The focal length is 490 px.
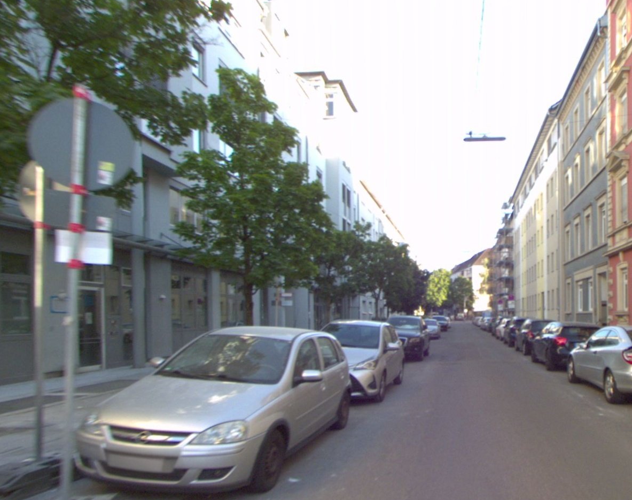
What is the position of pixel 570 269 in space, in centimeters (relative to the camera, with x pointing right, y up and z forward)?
(1580, -99, 2768)

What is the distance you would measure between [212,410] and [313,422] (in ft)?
4.34

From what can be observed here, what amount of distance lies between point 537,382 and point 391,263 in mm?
21427

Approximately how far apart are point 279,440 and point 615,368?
593 cm

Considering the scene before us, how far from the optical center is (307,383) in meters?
5.77

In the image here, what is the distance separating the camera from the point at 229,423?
14.3 ft

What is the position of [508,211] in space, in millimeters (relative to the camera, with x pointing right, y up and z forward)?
(23920, 5025, 58059)

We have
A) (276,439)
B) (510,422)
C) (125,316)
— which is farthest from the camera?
(125,316)

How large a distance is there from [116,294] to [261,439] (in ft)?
41.4

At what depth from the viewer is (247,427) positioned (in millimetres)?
4369

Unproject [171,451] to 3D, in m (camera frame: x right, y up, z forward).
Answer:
(-1.09, -1.59, 4.01)

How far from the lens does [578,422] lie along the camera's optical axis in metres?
6.44

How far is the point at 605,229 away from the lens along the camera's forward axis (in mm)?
20587

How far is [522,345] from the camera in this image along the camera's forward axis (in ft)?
60.3

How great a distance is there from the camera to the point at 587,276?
2375 centimetres

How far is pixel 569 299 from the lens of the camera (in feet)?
93.5

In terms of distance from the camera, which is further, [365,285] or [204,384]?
[365,285]

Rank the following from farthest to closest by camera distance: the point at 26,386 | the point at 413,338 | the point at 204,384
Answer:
the point at 413,338, the point at 204,384, the point at 26,386

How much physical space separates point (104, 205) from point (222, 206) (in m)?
9.25

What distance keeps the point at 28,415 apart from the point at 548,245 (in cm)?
3606

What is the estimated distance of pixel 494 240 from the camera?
65.0m

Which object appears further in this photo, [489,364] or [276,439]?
[489,364]

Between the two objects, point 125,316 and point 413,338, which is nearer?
point 413,338
